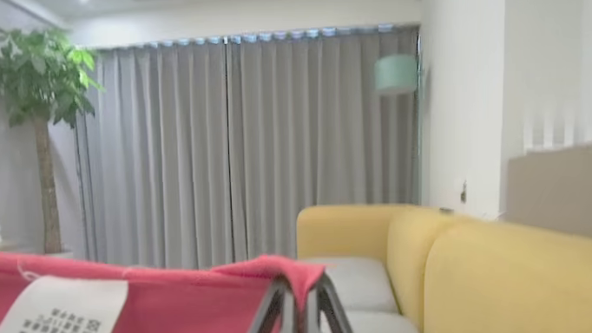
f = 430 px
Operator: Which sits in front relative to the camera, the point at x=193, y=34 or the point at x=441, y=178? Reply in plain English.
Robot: Of the point at x=193, y=34 and the point at x=441, y=178, the one in front from the camera's view is the point at x=441, y=178.
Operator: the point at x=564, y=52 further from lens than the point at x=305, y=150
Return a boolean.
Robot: False
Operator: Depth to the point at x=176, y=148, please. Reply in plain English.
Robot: The camera is separated from the point at x=176, y=148 by 3.79 meters.
